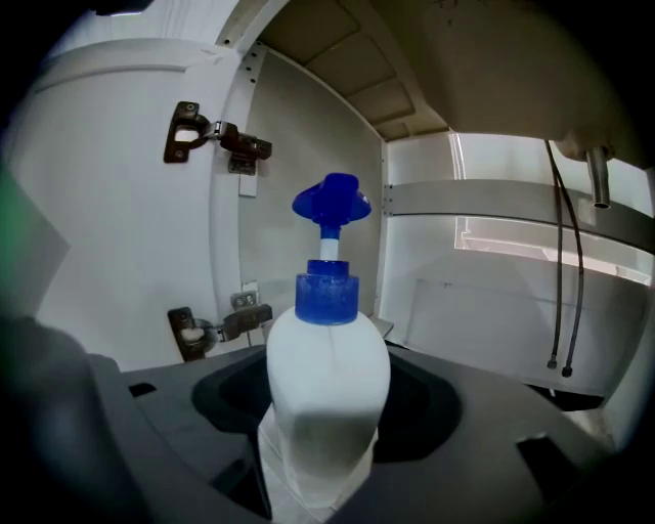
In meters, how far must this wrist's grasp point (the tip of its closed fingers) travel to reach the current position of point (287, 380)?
0.052

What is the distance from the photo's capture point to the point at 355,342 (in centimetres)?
6.5

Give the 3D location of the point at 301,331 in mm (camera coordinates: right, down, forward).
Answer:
(-12, 30, 67)

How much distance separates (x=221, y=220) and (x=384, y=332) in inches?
14.96

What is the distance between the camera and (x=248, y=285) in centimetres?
16.6

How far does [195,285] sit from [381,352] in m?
0.146

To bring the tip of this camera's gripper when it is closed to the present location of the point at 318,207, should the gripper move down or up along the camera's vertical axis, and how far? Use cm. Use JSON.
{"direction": "up", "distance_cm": 7.9}

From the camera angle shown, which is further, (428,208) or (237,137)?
(428,208)

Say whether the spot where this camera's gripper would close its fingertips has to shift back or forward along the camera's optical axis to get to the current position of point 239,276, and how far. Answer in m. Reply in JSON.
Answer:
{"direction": "forward", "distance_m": 0.052}

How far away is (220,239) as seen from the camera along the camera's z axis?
0.136 m

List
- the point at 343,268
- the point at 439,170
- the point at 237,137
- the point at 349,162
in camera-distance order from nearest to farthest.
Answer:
the point at 343,268 < the point at 237,137 < the point at 349,162 < the point at 439,170

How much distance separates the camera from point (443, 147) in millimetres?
298

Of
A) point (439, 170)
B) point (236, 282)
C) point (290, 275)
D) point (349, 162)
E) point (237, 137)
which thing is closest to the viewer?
point (237, 137)

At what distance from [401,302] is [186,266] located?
497 mm

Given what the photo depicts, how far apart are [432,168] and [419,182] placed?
6.3 cm

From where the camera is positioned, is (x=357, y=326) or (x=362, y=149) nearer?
(x=357, y=326)

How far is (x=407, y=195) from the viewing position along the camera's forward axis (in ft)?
1.217

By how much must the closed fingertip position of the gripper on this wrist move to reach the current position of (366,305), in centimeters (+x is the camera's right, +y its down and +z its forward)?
(11.4, 5.2, 29.3)

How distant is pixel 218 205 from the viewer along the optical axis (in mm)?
129

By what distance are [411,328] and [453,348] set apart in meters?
0.141

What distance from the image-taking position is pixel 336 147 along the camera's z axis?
239mm

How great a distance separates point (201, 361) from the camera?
52mm

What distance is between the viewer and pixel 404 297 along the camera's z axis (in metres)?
0.434

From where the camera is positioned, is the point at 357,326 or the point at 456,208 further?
the point at 456,208

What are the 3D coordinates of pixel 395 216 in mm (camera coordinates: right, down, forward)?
(196, -142, 408)

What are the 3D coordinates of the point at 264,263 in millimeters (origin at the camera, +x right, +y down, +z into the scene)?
(-75, -3, 180)

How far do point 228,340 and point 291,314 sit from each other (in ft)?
0.317
